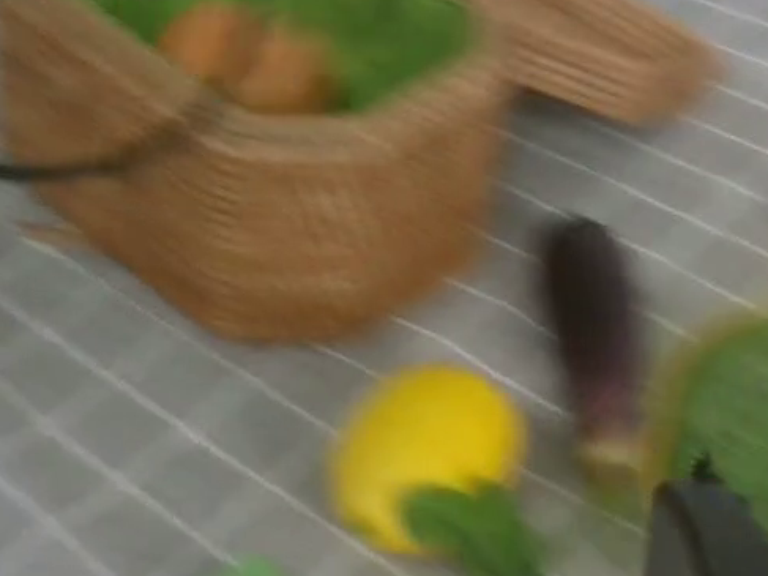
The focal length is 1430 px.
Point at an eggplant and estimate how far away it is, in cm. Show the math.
Location: (587, 281)
Endpoints: (558, 360), (640, 342)
Size in the image = √((640 - 558)² + (360 - 342)²) = 84 px
Real size ≈ 3.6 cm
Distance from the camera = focal length × real size / size in the image = 1430 × 3.6 / 84 = 61.3 cm
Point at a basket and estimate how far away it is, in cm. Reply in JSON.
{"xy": [601, 52], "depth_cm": 69.7}
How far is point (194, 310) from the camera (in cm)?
67.2
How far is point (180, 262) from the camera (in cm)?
66.0
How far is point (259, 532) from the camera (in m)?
0.58
